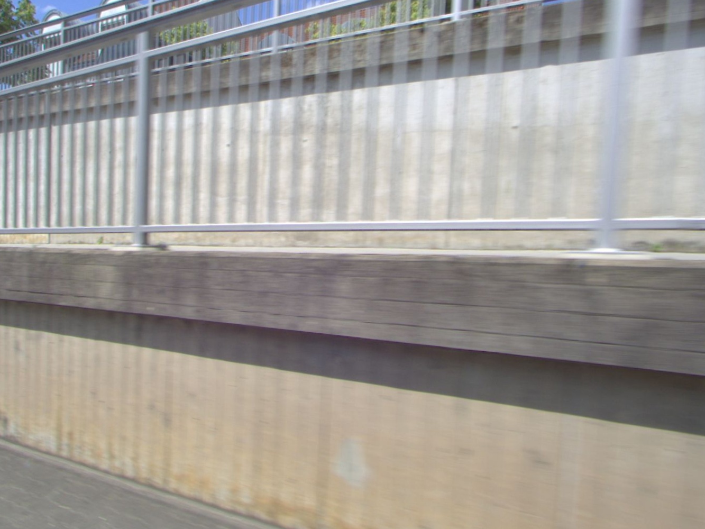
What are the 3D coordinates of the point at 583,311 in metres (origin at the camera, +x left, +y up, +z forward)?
(-0.78, -0.15, 1.88)

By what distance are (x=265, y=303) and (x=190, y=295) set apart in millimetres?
460

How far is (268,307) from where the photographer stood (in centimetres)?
241

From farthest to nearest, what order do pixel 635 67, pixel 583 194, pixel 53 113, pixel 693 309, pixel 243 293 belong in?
pixel 583 194
pixel 53 113
pixel 243 293
pixel 635 67
pixel 693 309

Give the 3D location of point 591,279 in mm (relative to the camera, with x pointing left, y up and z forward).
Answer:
(-798, -47, 1851)

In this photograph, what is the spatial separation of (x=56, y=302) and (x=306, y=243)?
12.4 ft

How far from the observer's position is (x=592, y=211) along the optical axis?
524 cm

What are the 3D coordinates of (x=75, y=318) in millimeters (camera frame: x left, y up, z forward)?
(1777, -336, 3163)

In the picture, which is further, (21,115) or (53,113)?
(21,115)

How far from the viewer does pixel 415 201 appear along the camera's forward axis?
5.97 m

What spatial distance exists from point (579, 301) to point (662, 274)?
25 centimetres

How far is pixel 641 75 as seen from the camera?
1920 mm

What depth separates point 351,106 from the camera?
2.39 m

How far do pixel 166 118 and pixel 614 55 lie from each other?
2195 millimetres

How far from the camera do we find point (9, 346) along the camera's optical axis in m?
3.49

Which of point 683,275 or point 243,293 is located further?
point 243,293

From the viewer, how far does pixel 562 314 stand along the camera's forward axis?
189 cm

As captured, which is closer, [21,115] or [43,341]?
[43,341]

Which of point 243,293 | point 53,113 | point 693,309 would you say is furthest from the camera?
point 53,113

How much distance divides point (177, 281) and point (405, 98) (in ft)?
4.69

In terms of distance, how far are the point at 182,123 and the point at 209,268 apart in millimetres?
854

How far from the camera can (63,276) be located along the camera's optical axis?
121 inches

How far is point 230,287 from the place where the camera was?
8.21ft
